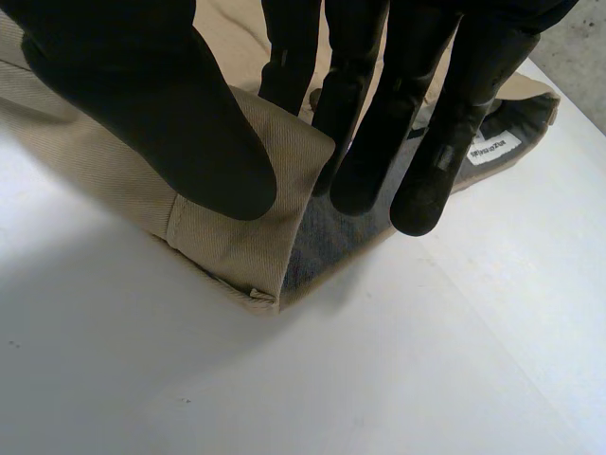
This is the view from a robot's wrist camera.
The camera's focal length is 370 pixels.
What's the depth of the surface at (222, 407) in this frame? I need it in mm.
Around 120 mm.
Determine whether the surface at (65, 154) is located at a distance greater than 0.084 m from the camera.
Yep.
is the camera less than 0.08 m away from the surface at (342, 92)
Nope.
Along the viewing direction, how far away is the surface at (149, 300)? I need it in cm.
Around 12.5 cm.
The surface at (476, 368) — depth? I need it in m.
Around 0.172 m.
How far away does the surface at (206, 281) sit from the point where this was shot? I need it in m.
Around 0.135 m.
